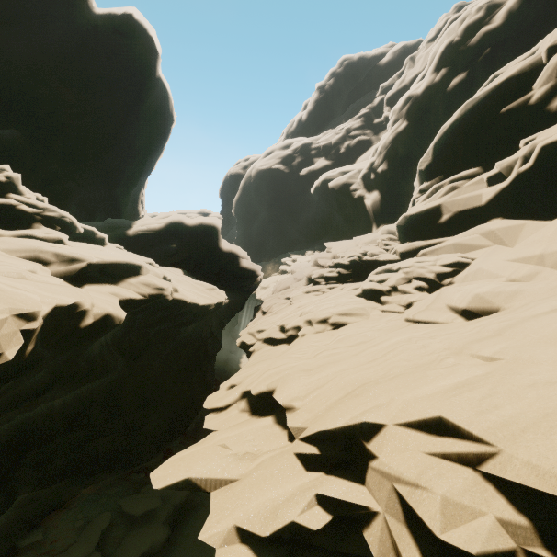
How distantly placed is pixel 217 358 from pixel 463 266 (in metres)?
30.2

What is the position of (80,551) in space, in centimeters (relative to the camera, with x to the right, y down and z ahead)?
(-839, 1158, 1273)

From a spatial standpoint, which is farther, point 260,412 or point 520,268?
point 520,268

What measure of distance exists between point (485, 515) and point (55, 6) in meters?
40.9

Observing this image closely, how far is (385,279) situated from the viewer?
1363 centimetres

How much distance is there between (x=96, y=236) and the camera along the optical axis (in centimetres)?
1380

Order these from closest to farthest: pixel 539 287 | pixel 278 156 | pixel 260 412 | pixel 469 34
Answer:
pixel 260 412, pixel 539 287, pixel 469 34, pixel 278 156

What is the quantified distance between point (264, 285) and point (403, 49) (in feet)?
220

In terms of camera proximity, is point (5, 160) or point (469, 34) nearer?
point (5, 160)

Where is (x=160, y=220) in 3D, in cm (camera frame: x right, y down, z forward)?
(-959, -475, 2420)

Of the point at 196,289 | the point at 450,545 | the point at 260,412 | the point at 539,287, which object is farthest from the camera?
the point at 196,289

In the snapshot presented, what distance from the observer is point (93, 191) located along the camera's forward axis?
3312 centimetres

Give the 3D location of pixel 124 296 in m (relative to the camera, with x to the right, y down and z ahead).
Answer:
(-4.75, 0.56, 9.23)

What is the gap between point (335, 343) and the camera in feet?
30.8

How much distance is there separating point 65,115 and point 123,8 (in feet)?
37.1

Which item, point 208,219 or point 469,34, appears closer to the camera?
point 208,219

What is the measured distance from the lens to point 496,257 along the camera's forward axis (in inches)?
408

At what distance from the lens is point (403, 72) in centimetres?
5518

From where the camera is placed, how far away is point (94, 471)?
12990 millimetres

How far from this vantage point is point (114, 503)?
607 inches

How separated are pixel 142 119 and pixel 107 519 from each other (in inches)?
1366

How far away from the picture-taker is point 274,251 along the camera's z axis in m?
62.8

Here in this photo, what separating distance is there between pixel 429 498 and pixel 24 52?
40.5 m
